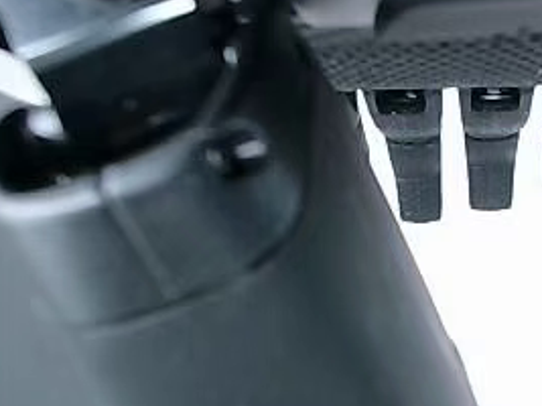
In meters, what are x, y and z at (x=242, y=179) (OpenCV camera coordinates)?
(-0.003, -0.002, 0.059)

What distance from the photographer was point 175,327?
6.4 centimetres

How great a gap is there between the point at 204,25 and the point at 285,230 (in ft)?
0.065

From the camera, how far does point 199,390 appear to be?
0.067m

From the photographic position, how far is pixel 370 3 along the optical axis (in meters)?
0.064

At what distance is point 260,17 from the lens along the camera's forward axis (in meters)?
0.061

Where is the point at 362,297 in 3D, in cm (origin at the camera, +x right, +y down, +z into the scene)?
(1.0, 1.1, 6.7)

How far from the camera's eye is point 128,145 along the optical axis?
0.198 ft

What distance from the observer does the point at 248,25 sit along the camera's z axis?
60mm

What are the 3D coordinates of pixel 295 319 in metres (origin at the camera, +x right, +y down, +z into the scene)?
(0.002, 0.012, 0.064)

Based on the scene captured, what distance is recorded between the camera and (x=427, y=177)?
0.514 ft

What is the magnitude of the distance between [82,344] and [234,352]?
1.5 cm

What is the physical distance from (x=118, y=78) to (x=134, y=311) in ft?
0.071

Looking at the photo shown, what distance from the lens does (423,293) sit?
7.9 centimetres

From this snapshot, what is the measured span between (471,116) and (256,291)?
0.317 feet

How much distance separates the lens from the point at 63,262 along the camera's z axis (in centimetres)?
6.1
